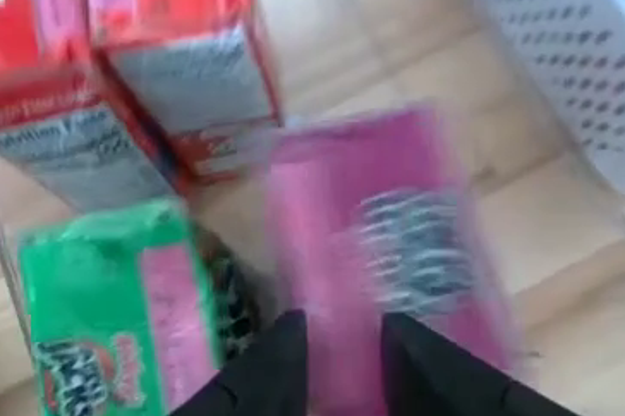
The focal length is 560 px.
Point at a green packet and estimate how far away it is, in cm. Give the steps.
Location: (114, 342)
Endpoints: (31, 345), (215, 303)
Size in the image = √((215 - 31)² + (345 - 303)²) = 189 px
Actual size ≈ 4.1 cm
Distance from the camera = focal length × actual size / size in the image = 560 × 4.1 / 189 = 12.1 cm
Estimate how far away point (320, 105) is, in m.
0.259
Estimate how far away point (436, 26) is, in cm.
26.3
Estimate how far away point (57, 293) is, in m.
0.121
